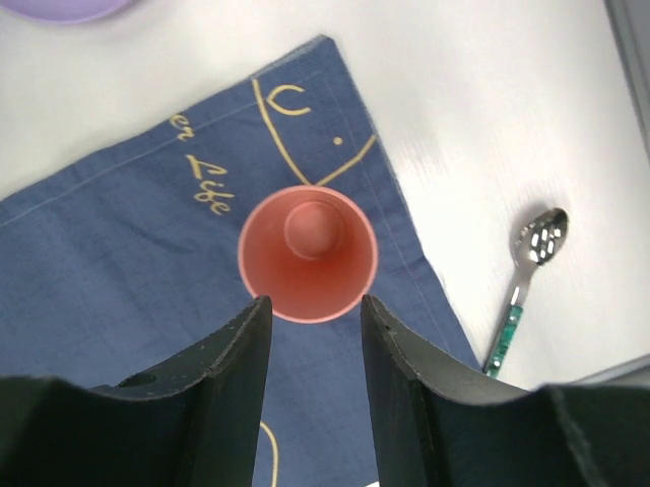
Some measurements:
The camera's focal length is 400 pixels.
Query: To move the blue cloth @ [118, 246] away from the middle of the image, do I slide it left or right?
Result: left
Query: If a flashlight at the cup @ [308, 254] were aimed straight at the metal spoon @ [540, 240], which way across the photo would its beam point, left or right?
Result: right
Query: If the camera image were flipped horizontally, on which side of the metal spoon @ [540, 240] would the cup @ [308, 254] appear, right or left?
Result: right
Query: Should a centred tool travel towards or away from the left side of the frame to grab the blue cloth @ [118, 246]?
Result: towards
